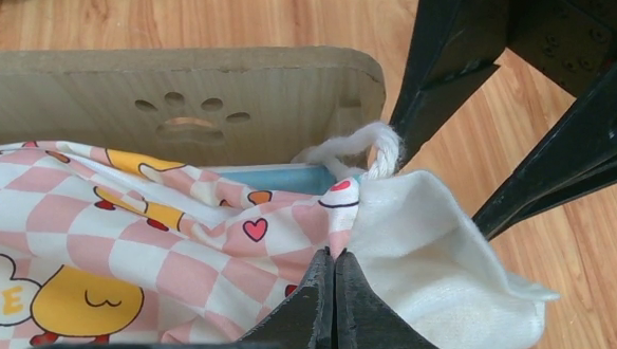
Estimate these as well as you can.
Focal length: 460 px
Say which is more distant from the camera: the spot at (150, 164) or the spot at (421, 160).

The spot at (421, 160).

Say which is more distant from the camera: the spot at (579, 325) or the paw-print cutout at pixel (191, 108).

The spot at (579, 325).

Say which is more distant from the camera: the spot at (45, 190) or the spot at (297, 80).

The spot at (297, 80).

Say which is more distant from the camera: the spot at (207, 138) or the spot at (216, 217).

The spot at (207, 138).

